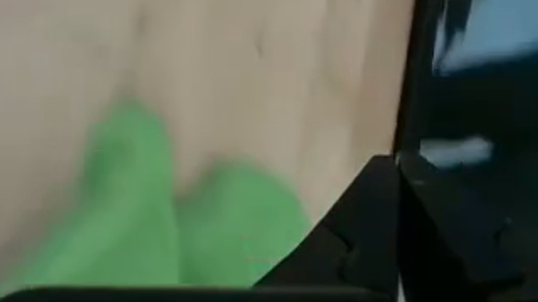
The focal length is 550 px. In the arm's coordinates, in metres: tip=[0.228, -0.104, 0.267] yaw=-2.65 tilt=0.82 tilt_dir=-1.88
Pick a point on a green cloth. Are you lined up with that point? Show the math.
Green cloth: at (133, 240)
Going straight down, the gripper lands at: (67, 181)
Error right in the picture ≈ 0.033 m
Error up in the picture ≈ -0.034 m
Picture right, in the arm's axes = (cos(yaw), sin(yaw)) = (cos(-2.65), sin(-2.65)) = (-0.882, -0.472)
Picture up, in the arm's axes = (-sin(yaw), cos(yaw)) = (0.472, -0.882)
Move = error right · picture right + error up · picture up = 0.033 · (-0.882, -0.472) + (-0.034) · (0.472, -0.882) = (-0.045, 0.014) m
New position = tip + move = (0.228, -0.104) + (-0.045, 0.014) = (0.183, -0.090) m
Length of the move = √((-0.045)² + 0.014²) = 0.047 m
Lined up (within 0.02 m)? 0.047 ≥ 0.02, so no
